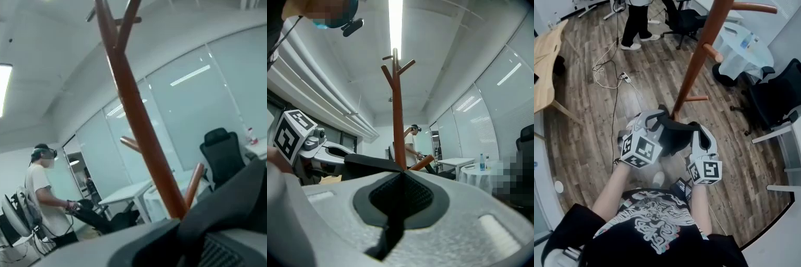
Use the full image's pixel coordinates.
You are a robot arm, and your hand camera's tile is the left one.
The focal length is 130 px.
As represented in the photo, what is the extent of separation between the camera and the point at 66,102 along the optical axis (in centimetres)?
364.5

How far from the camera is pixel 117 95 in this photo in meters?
2.592

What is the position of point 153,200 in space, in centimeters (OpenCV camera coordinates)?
(17.7, 68.7, 123.2)

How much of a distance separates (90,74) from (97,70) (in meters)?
0.253

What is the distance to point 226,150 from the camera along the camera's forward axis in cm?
134.5

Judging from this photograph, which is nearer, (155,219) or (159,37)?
(155,219)

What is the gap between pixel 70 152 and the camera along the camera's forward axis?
12.951 ft

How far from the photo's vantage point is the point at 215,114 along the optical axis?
1603 mm

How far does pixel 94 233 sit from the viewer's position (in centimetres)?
275.1

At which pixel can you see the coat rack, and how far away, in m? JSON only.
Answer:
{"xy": [132, 95], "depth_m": 0.200}

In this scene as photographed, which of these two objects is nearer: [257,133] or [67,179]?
[257,133]

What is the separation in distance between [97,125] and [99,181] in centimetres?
129.9

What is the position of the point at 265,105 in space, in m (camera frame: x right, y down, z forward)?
(1.724, -0.491, 1.179)

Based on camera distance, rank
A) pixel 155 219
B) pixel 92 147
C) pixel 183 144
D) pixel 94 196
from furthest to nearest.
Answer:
pixel 94 196 > pixel 92 147 > pixel 183 144 > pixel 155 219

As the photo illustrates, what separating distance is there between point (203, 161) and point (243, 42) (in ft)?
6.476

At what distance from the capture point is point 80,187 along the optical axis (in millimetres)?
3860

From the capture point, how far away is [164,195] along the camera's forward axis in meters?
0.171

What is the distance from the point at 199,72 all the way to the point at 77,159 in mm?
3659

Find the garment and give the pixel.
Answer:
[246, 199]
